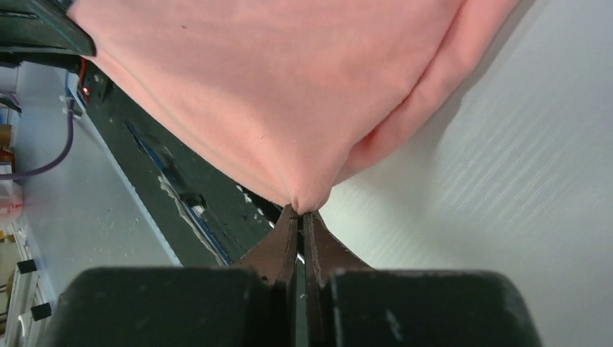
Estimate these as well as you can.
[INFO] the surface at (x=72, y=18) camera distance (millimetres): 219
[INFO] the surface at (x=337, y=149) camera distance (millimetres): 135
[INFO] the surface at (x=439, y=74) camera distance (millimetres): 146
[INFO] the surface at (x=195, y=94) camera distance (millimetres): 167
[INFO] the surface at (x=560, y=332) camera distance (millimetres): 134
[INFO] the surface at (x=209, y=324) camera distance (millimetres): 31
